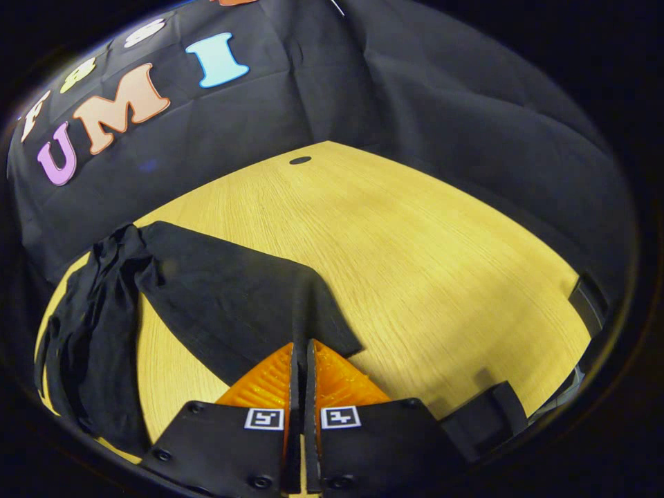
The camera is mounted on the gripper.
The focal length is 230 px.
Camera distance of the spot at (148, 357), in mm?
around 144 mm
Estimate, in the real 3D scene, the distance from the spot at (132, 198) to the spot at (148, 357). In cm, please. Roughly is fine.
around 76 cm
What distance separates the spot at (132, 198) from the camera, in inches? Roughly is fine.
around 22 in
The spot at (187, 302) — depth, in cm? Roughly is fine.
around 20 cm
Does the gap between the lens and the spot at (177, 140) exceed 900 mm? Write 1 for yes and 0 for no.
0
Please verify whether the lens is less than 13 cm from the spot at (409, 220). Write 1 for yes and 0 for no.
0
